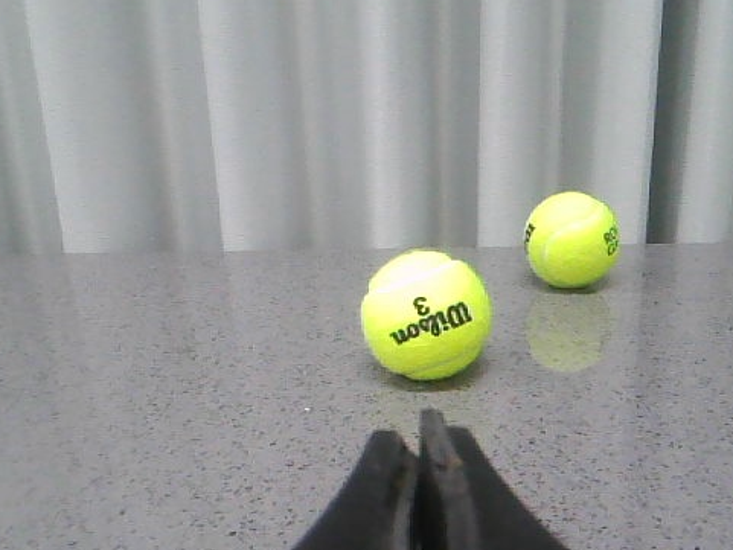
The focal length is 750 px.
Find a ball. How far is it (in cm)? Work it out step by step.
Pixel: (425, 311)
Endpoints: (367, 292), (486, 338)
Span in the image = sqrt((486 - 367)^2 + (338 - 292)^2) = 128 px
Real span: about 6.4 cm
Distance from the camera = focal length * real span / span in the image = 750 * 6.4 / 128 = 37.5 cm
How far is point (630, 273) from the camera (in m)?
0.566
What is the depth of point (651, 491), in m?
0.290
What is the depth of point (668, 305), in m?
0.496
